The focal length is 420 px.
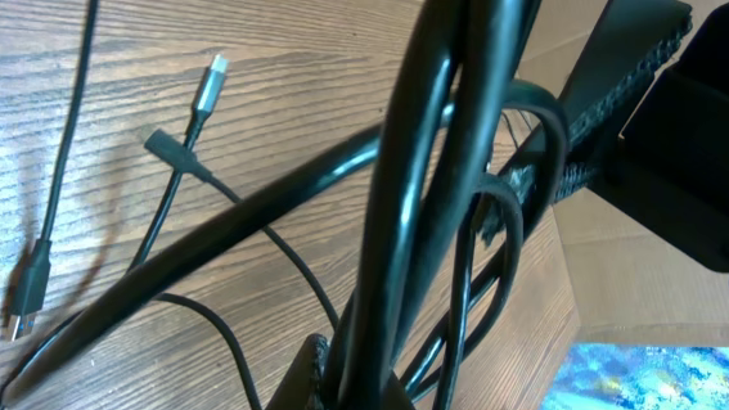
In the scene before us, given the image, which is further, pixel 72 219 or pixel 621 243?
pixel 621 243

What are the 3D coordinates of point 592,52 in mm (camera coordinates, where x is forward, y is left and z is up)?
(115, -62, 41)

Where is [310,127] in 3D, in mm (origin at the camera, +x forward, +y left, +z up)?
(383, 50, 71)

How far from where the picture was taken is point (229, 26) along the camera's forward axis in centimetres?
33.3

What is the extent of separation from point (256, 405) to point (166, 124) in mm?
204

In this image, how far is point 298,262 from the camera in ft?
1.132

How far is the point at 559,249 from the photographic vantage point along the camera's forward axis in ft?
2.822

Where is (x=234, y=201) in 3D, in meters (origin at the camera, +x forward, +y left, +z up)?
(0.310, 0.097, 0.003)

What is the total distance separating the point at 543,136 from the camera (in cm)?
10.5

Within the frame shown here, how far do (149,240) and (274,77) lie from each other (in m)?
0.179

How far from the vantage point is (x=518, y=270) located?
0.685 meters

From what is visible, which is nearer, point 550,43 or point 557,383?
point 550,43

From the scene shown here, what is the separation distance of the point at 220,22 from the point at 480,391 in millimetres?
502

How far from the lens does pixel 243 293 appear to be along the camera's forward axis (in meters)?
0.301

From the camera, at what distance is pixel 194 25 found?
0.309 m

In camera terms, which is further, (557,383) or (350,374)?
(557,383)

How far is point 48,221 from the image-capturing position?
0.714ft

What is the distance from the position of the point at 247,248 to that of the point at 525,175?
0.801ft

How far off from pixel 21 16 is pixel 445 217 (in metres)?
0.284

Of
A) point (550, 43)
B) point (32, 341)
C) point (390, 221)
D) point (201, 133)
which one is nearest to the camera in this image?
point (390, 221)

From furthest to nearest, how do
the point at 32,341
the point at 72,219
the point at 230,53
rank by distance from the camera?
1. the point at 230,53
2. the point at 72,219
3. the point at 32,341

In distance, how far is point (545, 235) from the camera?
80.7 cm

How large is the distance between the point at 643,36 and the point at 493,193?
0.065 meters
